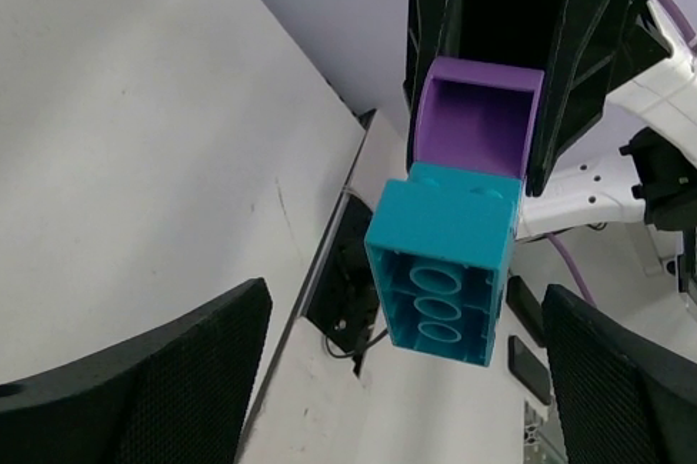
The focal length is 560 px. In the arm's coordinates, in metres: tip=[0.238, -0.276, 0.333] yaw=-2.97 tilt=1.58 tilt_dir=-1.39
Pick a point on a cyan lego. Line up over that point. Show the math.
Cyan lego: pixel (442, 271)
Spot straight below the gripper: (403, 291)
Error right in the picture ≈ -0.008 m, ignoring height (the point only appears right of the landing spot because of the viewpoint)
Error up in the picture ≈ -0.006 m, ignoring height (the point only appears above the landing spot because of the viewpoint)
Picture right, in the arm's axes = (cos(yaw), sin(yaw)) = (cos(-2.97), sin(-2.97)) = (-0.985, -0.171)
Picture up, in the arm's axes = (-sin(yaw), cos(yaw)) = (0.171, -0.985)
Move = error right · picture right + error up · picture up = -0.008 · (-0.985, -0.171) + (-0.006) · (0.171, -0.985) = (0.007, 0.007) m
Target = tip + move = (0.238, -0.276) + (0.007, 0.007) = (0.245, -0.269) m
Distance to move = √(0.007² + 0.007²) = 0.010 m
Already lined up (within 0.02 m)? 0.010 < 0.02, so yes
